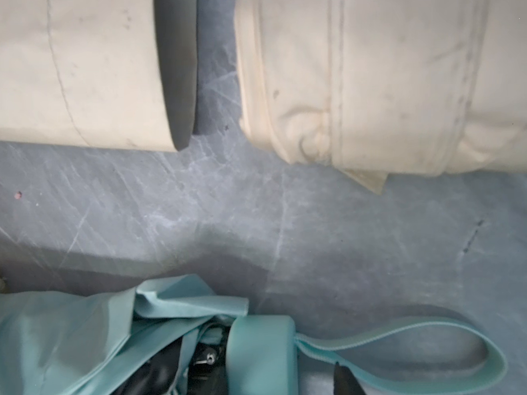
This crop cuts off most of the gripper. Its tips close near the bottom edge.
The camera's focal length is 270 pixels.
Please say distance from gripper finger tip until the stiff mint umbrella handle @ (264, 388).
1.4 cm
